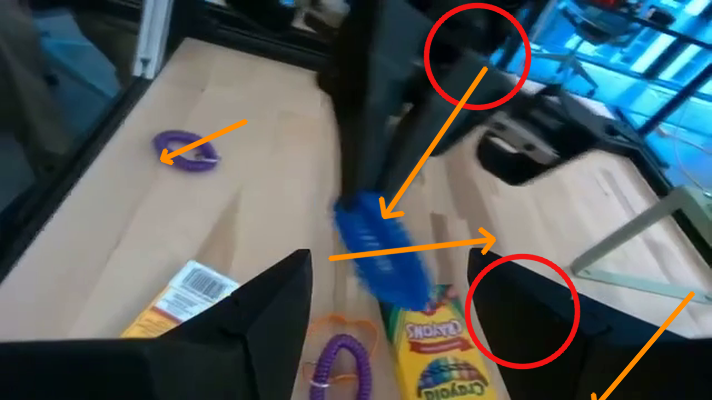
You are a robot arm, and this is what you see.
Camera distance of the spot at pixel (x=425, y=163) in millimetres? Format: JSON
{"value_mm": 437}
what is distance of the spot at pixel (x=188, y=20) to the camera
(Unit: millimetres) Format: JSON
{"value_mm": 448}
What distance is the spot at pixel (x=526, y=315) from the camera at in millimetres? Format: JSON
{"value_mm": 76}
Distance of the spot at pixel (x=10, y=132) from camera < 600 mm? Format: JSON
{"value": false}
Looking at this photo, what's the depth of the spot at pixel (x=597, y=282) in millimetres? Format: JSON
{"value_mm": 391}
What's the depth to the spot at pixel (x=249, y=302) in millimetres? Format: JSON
{"value_mm": 70}
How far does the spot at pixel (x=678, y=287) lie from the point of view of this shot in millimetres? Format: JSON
{"value_mm": 426}
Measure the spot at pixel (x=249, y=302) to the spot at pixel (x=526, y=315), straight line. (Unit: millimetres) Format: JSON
{"value_mm": 57}
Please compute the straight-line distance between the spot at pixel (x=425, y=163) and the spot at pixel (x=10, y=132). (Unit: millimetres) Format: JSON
{"value_mm": 1179}
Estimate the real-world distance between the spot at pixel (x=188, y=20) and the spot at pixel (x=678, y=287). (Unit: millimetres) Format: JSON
{"value_mm": 682}
